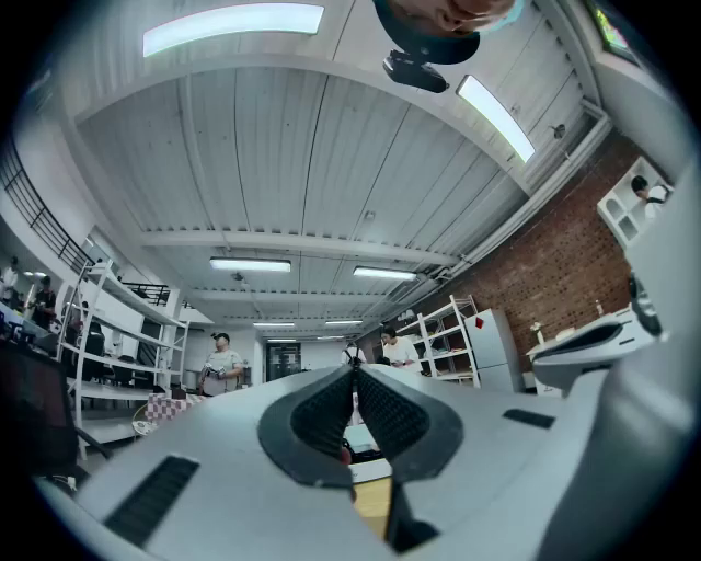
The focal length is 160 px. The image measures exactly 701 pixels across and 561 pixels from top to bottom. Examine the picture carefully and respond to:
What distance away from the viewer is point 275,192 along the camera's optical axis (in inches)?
63.84

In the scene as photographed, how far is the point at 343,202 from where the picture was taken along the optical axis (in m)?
1.880

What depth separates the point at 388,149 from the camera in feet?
4.446

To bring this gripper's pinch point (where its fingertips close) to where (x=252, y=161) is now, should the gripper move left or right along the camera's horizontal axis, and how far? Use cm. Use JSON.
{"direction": "left", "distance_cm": 99.9}

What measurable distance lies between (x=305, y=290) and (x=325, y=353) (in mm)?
2790

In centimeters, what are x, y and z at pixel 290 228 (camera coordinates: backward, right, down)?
(-212.3, -85.4, -71.5)

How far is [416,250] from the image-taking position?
2.864 metres

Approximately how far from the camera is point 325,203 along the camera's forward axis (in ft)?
6.104

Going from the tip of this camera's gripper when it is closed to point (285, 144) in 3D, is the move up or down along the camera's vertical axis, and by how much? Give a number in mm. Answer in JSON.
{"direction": "up", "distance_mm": 1312}

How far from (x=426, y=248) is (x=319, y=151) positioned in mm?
2363

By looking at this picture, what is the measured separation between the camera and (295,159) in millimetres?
1346

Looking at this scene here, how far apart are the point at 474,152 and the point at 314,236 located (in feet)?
7.572

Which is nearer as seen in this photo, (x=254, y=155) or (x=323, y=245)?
(x=254, y=155)

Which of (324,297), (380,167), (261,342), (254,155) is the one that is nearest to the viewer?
(254,155)

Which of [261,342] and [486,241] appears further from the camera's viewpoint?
[261,342]

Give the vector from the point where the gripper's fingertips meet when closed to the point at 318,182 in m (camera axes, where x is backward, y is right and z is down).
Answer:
(-1.496, -0.385, -1.114)

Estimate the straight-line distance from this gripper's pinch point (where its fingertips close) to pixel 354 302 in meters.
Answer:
4.575

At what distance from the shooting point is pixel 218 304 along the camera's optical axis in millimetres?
3721

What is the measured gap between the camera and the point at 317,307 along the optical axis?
462.5 centimetres

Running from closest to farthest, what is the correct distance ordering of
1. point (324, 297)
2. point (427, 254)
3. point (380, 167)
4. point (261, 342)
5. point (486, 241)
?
1. point (380, 167)
2. point (486, 241)
3. point (427, 254)
4. point (324, 297)
5. point (261, 342)

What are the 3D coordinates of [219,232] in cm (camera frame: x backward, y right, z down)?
(-183.5, -181.3, -64.9)

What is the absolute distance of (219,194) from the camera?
4.794 ft

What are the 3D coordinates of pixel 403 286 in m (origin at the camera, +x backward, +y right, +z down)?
(-3.735, 1.172, 0.139)

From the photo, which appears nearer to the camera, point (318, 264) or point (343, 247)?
point (343, 247)

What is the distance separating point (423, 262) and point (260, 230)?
9.062 ft

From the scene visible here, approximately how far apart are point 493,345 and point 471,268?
1.566 metres

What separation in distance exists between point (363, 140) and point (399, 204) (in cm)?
92.5
